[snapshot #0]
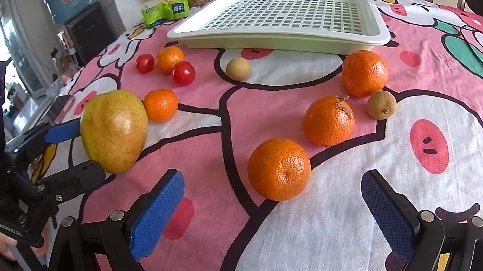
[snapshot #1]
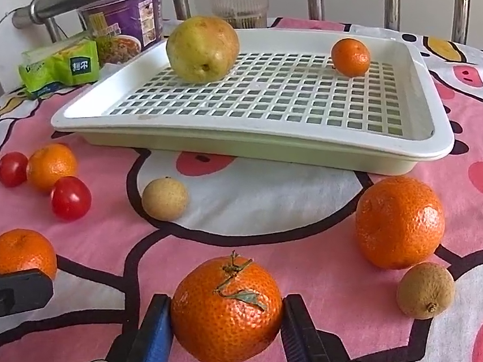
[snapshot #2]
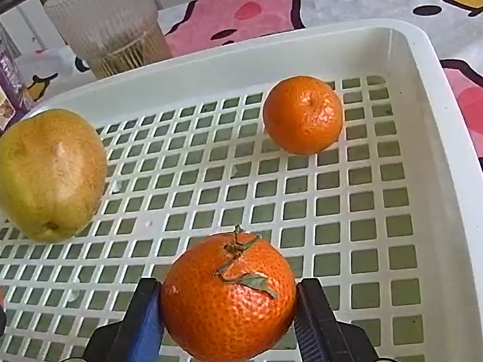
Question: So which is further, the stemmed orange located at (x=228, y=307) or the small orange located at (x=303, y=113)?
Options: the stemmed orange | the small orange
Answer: the small orange

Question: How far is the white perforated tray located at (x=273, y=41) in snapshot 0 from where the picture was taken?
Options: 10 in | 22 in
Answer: 10 in

